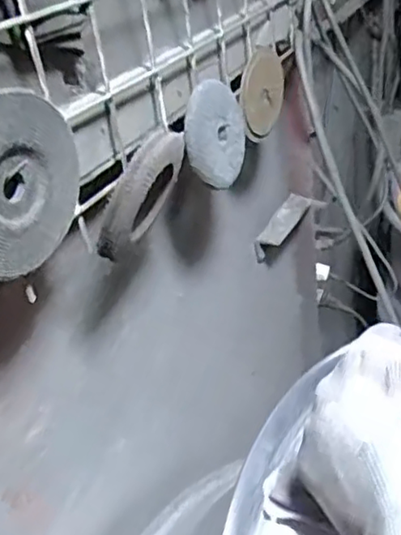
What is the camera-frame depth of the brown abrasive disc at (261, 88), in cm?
59.3
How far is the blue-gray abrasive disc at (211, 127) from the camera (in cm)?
50.9
